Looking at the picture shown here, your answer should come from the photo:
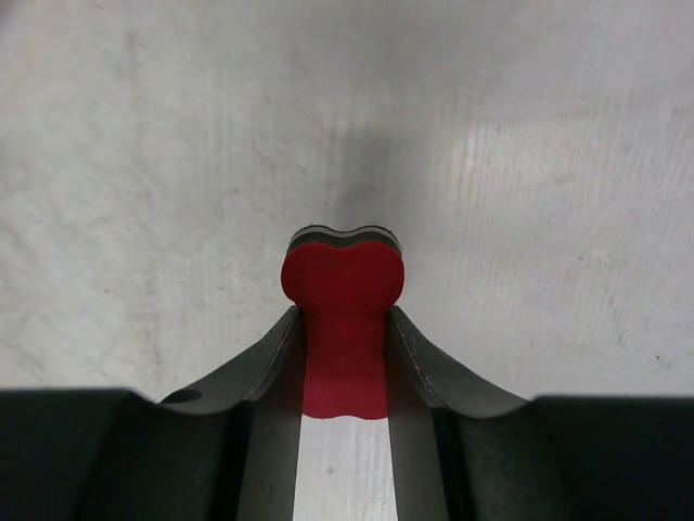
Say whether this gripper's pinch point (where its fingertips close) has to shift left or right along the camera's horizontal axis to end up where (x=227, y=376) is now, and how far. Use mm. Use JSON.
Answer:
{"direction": "left", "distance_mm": 23}

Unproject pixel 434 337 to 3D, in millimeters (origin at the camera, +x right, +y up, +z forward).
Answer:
(44, -36, 215)

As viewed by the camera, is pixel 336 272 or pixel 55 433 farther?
pixel 336 272

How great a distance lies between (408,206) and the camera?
0.644ft

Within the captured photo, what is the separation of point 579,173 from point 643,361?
101 millimetres

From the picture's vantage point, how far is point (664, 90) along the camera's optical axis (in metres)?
0.17

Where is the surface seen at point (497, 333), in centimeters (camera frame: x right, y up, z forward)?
(7.4, -3.4, 21.0)

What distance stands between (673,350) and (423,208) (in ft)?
0.46

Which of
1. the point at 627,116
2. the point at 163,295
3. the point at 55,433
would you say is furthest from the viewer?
the point at 163,295

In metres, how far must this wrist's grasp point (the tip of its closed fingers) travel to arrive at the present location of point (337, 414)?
0.04

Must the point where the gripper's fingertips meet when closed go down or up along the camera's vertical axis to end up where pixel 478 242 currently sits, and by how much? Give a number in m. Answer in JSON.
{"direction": "up", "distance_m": 0.029}

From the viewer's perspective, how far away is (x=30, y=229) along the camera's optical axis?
223 millimetres

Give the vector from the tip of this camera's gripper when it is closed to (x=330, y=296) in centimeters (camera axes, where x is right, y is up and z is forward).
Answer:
(-0.4, 0.8, -1.6)

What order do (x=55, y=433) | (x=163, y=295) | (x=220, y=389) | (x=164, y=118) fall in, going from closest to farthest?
(x=55, y=433) → (x=220, y=389) → (x=164, y=118) → (x=163, y=295)

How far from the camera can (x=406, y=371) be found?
0.09 meters

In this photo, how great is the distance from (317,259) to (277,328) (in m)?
0.03

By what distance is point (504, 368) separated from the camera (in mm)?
216

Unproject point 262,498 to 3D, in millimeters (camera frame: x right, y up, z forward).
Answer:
(-15, -42, 75)

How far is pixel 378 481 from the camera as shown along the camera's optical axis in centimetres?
24.9

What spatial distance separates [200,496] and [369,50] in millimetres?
177

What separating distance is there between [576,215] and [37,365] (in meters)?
0.31

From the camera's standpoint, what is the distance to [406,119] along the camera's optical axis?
0.18 metres

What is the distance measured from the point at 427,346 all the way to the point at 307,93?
132 mm

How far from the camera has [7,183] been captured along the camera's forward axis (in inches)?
8.53

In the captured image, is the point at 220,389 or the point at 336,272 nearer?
the point at 220,389

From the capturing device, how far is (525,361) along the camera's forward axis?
0.700ft
